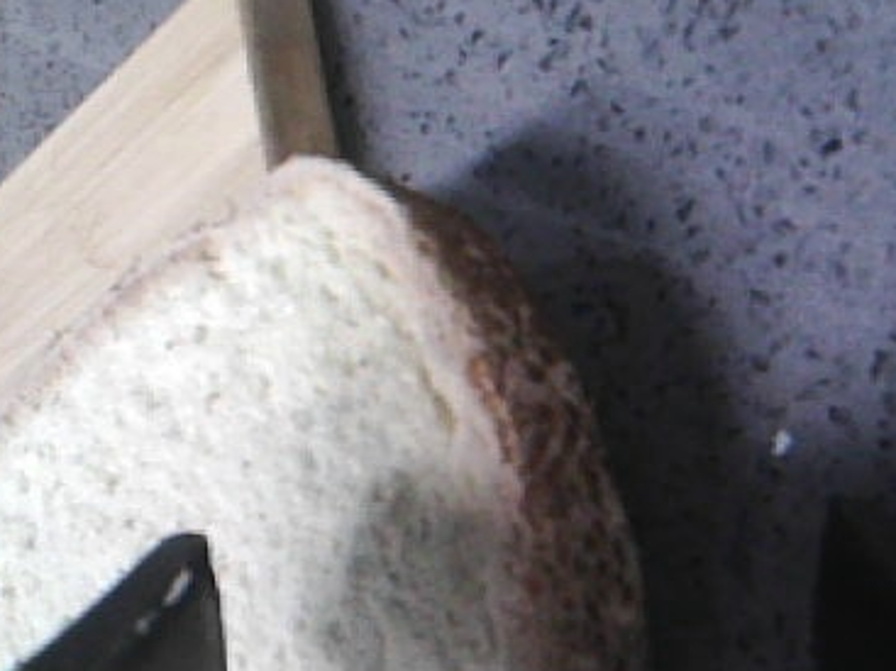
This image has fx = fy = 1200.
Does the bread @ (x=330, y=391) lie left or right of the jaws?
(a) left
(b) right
a

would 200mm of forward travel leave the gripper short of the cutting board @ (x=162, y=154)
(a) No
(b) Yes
a

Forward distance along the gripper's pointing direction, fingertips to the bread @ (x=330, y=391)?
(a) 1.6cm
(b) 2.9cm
b

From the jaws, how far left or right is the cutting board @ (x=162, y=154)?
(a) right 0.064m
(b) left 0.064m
b

